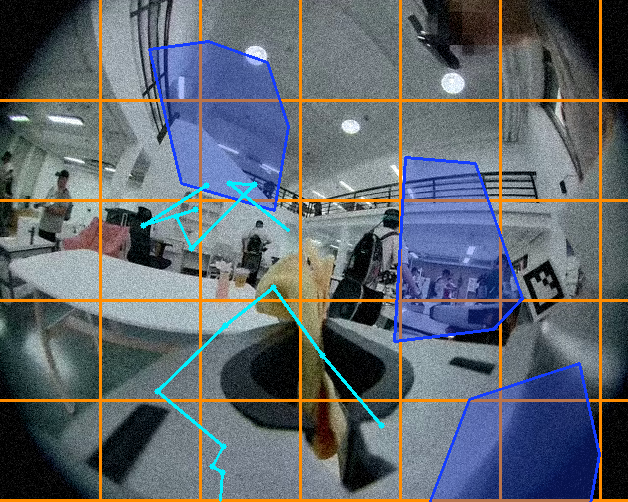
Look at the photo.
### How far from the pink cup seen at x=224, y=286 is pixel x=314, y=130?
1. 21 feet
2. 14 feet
1

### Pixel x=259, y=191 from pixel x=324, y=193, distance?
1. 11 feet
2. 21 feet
2

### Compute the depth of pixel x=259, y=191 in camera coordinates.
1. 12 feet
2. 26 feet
1

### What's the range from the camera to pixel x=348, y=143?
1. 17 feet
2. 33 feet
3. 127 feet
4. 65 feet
1

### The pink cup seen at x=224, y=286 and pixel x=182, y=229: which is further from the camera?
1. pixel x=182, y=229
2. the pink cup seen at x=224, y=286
1

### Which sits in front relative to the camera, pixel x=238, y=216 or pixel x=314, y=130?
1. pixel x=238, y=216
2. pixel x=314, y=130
1

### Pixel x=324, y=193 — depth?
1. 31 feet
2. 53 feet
1

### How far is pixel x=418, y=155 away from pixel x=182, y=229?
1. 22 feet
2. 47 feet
1

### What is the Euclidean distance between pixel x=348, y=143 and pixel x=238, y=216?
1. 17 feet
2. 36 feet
1

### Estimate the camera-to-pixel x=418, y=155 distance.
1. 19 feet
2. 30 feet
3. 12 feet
3

